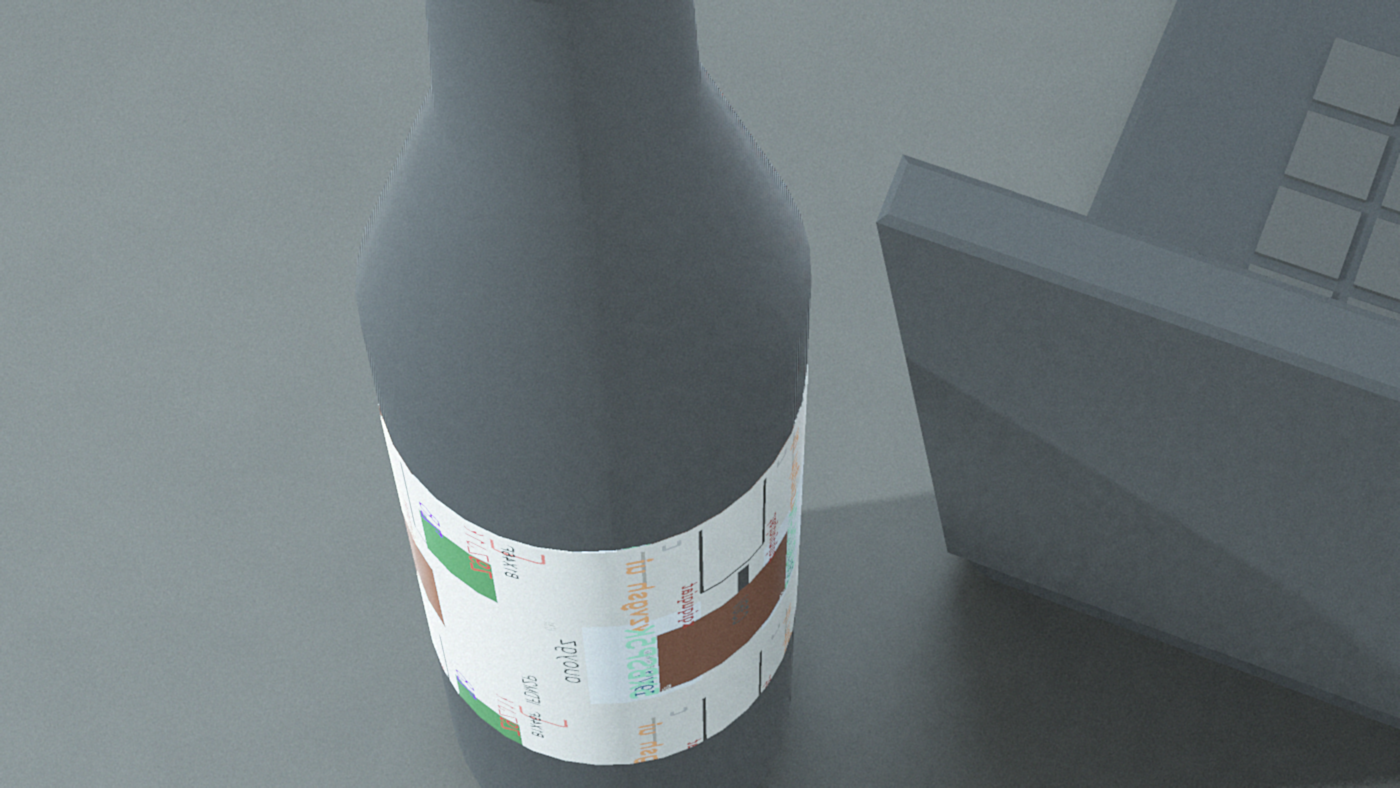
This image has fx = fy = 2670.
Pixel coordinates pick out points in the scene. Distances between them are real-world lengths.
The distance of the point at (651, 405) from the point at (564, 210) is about 33 millimetres.
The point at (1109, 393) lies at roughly 315 millimetres from the camera.
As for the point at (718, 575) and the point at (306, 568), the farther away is the point at (306, 568).
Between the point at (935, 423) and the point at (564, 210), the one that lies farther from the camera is the point at (935, 423).
